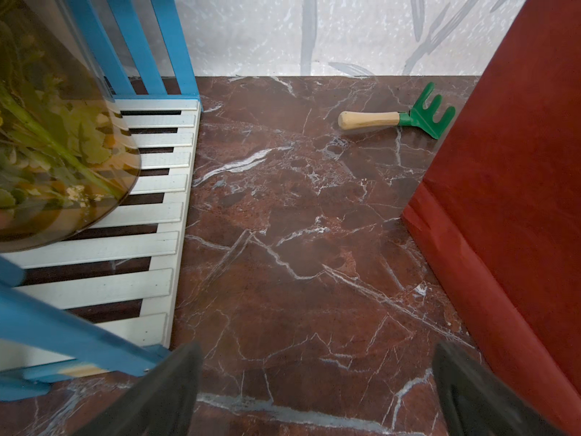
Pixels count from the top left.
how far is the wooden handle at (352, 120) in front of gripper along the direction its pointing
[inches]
Approx. 10.8in.
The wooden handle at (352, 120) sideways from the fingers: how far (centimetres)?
It comes to 4.8cm to the right.
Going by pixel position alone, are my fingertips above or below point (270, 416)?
The fingertips appear above point (270, 416) in the picture.
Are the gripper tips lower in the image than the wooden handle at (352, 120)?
Yes.
